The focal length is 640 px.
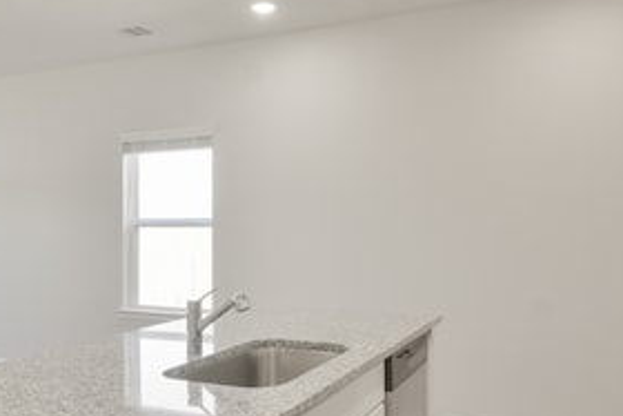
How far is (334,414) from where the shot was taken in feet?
6.14

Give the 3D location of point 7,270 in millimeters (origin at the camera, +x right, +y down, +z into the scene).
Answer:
(-2804, 577, 5658)

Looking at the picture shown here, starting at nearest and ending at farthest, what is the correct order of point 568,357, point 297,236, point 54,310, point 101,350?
point 101,350
point 568,357
point 297,236
point 54,310

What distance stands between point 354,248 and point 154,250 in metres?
1.79

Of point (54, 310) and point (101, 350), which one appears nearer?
point (101, 350)

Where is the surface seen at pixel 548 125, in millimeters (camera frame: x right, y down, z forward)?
(1369, -475, 3908)

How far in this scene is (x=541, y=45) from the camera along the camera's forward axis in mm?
3934

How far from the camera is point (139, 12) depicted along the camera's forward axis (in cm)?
411

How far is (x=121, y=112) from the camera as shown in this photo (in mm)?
5212

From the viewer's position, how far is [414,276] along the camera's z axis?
4.17 meters

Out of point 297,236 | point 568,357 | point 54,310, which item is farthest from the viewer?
point 54,310

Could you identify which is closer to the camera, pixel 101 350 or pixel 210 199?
pixel 101 350

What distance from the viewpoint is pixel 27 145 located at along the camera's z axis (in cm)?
561

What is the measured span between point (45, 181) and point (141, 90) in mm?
1275

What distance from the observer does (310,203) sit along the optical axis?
4480 millimetres

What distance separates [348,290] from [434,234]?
0.69m

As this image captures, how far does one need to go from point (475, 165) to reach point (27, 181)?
3.88 m

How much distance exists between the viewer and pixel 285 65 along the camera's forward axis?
15.1 feet

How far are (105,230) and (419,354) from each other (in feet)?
11.2

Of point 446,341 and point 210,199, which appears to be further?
point 210,199

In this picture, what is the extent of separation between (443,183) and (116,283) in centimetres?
279

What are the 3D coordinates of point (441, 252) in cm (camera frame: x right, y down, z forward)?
(80, 29, 411)

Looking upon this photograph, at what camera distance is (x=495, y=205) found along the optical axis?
400 cm
